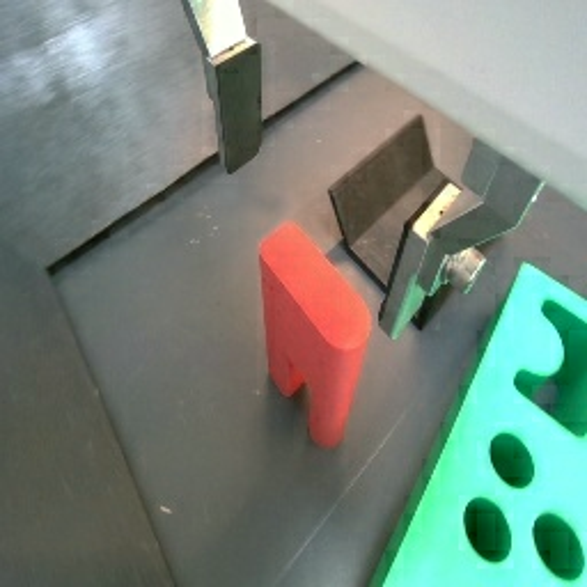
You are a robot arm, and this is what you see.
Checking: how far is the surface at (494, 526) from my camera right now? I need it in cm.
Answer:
18.0 centimeters
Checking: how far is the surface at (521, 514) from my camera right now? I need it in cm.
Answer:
17.2 centimeters
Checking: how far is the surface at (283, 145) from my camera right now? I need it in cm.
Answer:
37.2 centimeters
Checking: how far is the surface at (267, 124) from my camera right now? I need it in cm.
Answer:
38.7 centimeters
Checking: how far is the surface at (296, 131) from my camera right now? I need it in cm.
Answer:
38.2 centimeters
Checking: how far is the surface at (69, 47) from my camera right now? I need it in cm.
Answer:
29.6 centimeters
